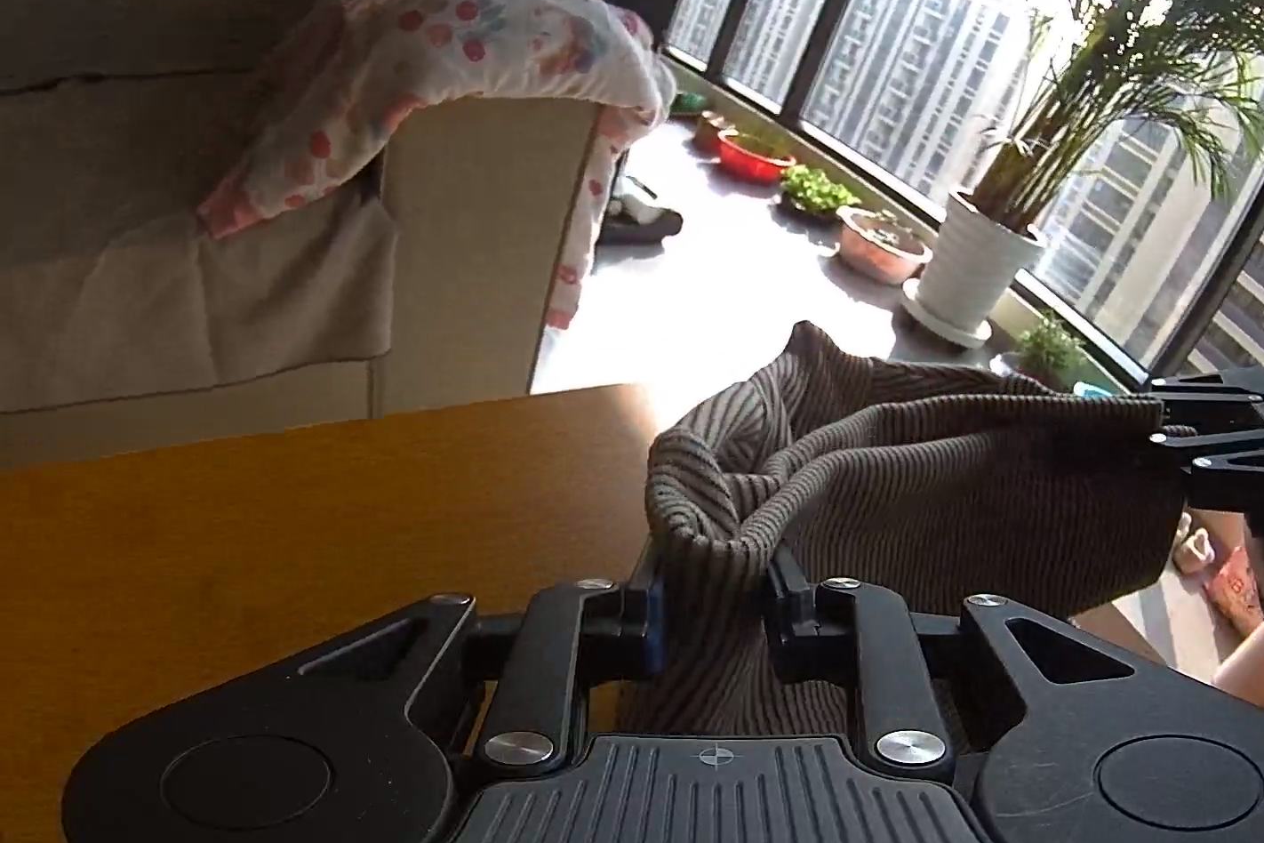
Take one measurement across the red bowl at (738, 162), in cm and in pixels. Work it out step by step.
Actual size ≈ 28.8 cm
Edge pixels: (719, 145), (782, 176)
Size in the image = sqrt((782 - 719)^2 + (176 - 145)^2) = 70 px
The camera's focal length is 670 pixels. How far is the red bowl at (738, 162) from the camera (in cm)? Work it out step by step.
Distance from the camera = focal length * actual size / size in the image = 670 * 28.8 / 70 = 275.7 cm
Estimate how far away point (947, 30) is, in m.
2.199
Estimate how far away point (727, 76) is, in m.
3.267
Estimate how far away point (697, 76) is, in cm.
326.5
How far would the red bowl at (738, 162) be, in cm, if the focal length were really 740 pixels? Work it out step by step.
Distance from the camera = focal length * actual size / size in the image = 740 * 28.8 / 70 = 304.5 cm
